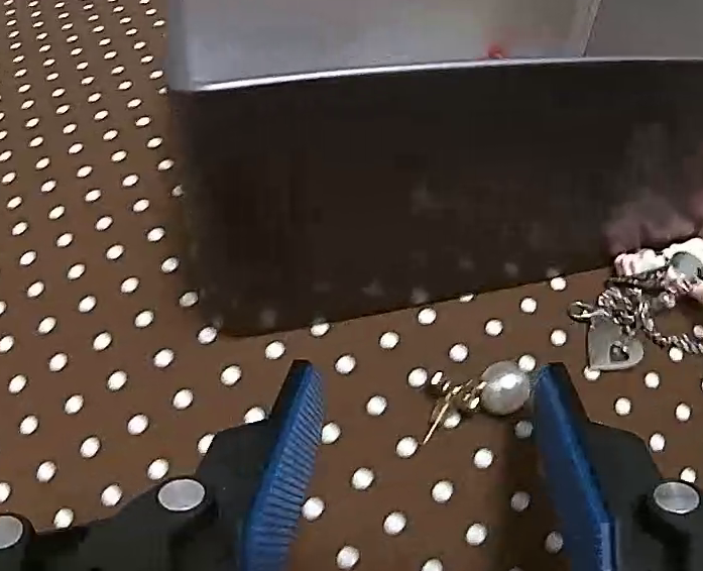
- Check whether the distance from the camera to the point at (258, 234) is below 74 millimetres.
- no
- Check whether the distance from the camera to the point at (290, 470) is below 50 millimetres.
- no
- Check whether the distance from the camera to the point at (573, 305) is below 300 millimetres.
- yes
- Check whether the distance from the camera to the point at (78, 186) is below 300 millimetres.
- yes
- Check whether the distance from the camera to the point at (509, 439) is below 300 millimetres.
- yes
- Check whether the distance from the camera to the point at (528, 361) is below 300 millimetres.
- yes
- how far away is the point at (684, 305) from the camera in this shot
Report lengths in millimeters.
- about 155 millimetres
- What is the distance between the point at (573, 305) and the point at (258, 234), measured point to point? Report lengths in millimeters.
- about 85 millimetres
